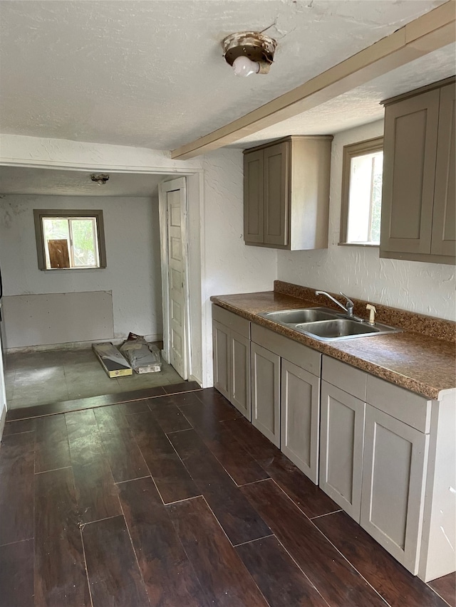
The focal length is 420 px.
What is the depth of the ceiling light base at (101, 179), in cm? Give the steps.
Endpoints: (90, 178), (109, 178)
Physical size: about 18.0 cm
Size in pixels = 109 - 90 = 19 px
Depth = focal length * physical size / size in pixels = 420 * 18.0 / 19 = 397.9 cm
